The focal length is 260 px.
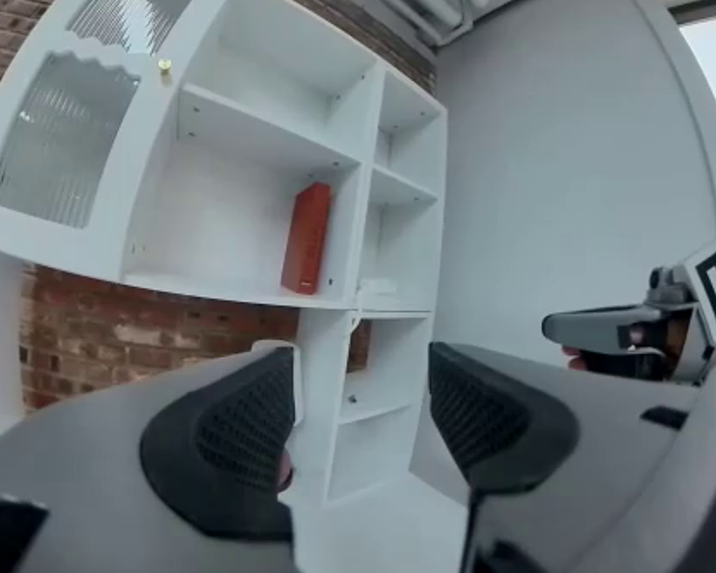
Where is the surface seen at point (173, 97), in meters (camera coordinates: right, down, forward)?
(-0.296, -0.278, 0.288)

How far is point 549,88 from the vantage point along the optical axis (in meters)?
0.673

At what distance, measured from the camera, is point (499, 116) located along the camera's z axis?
858mm

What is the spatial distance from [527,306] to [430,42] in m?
1.487

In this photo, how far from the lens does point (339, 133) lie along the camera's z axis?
630 millimetres

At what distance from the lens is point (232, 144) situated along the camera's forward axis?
49.7 cm

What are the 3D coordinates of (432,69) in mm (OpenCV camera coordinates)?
(426, -1207, 1115)

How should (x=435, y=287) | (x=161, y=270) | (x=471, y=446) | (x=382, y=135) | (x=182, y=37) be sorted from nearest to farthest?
(x=471, y=446) → (x=182, y=37) → (x=161, y=270) → (x=435, y=287) → (x=382, y=135)

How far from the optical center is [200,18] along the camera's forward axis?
10.34 inches

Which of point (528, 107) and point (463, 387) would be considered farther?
point (528, 107)

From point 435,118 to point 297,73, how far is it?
0.466 m

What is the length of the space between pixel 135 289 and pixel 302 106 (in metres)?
0.679

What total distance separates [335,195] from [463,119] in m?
0.877

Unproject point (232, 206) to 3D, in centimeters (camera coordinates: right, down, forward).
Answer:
(-31.9, -19.1, 59.6)

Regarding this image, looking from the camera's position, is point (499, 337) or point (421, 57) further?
point (421, 57)

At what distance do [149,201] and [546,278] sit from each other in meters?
1.075

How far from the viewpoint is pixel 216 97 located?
0.337 meters

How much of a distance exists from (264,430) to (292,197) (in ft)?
2.268

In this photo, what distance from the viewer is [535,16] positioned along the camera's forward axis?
634mm

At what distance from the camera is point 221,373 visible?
74 mm

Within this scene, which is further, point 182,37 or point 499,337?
point 499,337

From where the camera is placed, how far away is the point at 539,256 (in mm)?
769

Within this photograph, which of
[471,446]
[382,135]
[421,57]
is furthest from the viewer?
[421,57]
